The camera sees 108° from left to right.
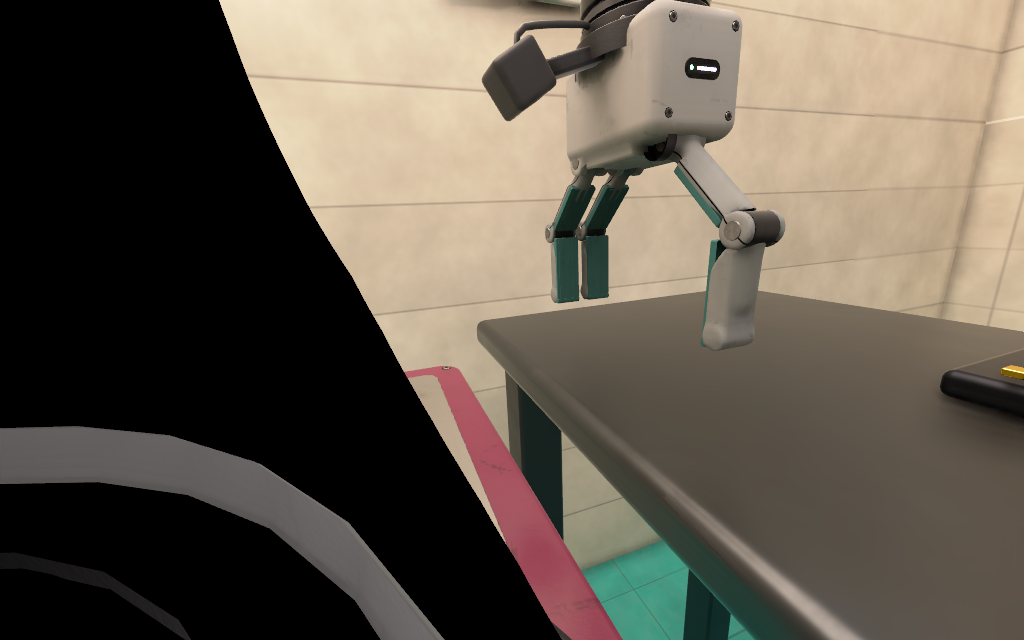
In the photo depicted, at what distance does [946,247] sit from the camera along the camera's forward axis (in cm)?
131.1

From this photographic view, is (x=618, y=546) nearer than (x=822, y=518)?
No

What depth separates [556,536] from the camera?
0.094 meters

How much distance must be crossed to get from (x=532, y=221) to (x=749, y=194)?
60.6 centimetres

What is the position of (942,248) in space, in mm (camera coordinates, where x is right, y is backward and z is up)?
(1491, -1304, 248)

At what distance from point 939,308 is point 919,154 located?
605 mm

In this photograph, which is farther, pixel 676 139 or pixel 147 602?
pixel 676 139

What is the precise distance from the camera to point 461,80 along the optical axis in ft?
2.258

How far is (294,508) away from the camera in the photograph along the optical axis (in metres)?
0.032

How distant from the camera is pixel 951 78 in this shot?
113.0 centimetres

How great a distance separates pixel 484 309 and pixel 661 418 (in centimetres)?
61.7

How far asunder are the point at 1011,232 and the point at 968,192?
0.581 ft

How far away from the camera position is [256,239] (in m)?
0.022

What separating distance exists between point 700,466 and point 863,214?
142.6cm

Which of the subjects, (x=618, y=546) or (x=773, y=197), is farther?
(x=618, y=546)

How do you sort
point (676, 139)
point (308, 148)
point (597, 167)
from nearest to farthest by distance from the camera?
point (676, 139), point (597, 167), point (308, 148)

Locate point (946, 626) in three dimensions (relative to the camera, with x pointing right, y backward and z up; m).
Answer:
(0.111, -0.096, -0.078)

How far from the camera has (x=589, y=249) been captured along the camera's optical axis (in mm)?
281

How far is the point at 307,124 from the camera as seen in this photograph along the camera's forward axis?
625mm

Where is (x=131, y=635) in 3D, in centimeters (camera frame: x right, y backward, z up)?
(-3.0, -3.0, -2.5)

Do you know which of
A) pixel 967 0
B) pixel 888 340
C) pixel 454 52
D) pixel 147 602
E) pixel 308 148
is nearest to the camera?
pixel 147 602

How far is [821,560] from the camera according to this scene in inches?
4.55

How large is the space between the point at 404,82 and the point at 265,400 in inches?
30.41
